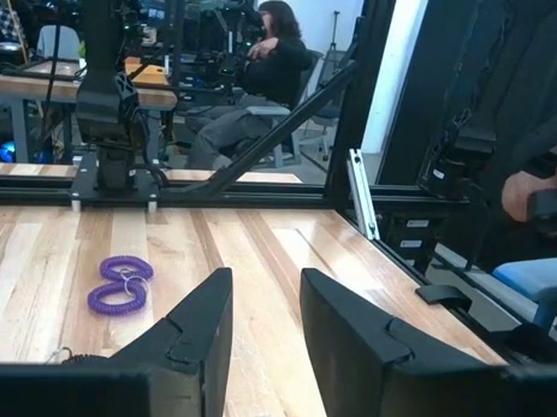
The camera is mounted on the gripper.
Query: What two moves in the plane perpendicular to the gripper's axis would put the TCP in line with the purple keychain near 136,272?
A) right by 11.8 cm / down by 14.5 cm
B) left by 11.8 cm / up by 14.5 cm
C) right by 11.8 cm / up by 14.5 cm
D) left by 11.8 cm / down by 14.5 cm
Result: D) left by 11.8 cm / down by 14.5 cm
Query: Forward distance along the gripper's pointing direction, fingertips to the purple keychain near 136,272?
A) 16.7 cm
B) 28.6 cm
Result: B) 28.6 cm
